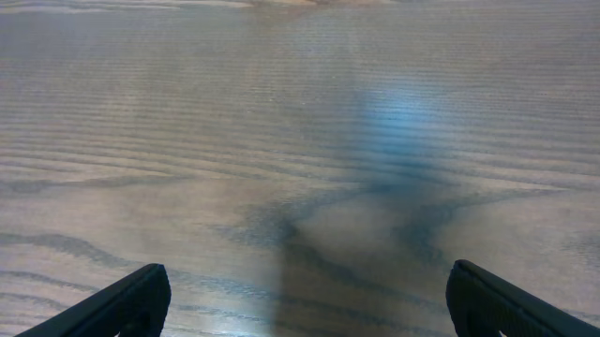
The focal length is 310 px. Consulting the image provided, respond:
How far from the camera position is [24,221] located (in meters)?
0.218

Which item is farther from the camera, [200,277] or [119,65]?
[119,65]

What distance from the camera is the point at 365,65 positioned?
0.817ft

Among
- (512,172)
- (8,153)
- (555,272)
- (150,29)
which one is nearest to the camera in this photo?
(555,272)

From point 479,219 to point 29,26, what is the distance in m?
0.444

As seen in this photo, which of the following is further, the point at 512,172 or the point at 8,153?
the point at 8,153

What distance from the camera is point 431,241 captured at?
0.615ft

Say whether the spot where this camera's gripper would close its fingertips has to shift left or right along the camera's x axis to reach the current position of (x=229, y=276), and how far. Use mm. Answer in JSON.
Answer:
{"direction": "left", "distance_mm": 45}

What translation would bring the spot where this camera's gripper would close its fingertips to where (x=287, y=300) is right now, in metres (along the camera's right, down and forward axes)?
(-0.008, 0.045, 0.086)

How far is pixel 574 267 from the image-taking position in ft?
0.572

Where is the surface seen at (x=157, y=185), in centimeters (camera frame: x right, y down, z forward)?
(-10.5, 1.2, 22.0)

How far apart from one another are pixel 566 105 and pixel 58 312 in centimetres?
37.2

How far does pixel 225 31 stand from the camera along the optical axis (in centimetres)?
28.0

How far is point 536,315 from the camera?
0.061 m

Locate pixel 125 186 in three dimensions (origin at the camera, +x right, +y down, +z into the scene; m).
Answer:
(-0.130, 0.013, 0.222)

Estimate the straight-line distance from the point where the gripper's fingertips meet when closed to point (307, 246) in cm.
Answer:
9.9

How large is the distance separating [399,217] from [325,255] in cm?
5.3

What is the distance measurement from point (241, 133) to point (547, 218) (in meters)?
0.212

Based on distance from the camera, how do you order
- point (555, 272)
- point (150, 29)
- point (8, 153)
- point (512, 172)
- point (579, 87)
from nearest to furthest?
point (555, 272)
point (512, 172)
point (579, 87)
point (8, 153)
point (150, 29)

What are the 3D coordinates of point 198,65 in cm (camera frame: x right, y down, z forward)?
(-9.1, -9.1, 26.5)

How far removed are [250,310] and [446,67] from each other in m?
0.228

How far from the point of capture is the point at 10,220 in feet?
0.719

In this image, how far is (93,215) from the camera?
0.704 feet

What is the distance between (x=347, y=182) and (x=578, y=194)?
0.146 metres

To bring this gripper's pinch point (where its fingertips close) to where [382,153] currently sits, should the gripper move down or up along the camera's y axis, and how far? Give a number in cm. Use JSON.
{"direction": "up", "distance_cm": 4.5}

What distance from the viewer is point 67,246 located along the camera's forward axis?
0.679ft

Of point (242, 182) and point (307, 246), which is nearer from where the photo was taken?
point (307, 246)
